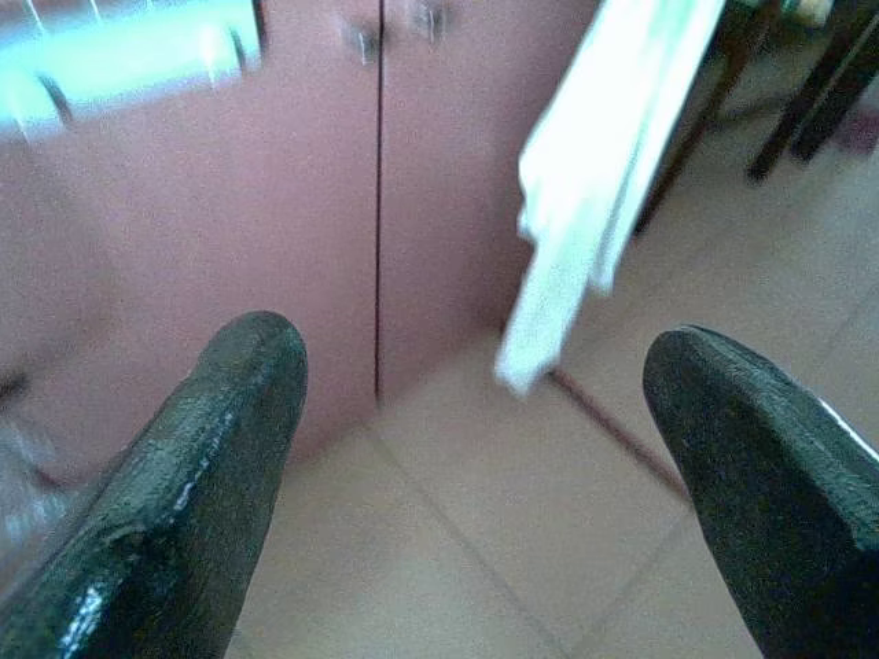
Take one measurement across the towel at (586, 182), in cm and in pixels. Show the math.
Physical size ≈ 14.5 cm
Endpoints: (519, 155), (643, 205)
Apparent size = √((643 − 519)² + (205 − 155)²) = 134 px
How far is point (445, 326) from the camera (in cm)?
82.5
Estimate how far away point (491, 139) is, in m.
0.564
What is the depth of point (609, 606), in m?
0.759
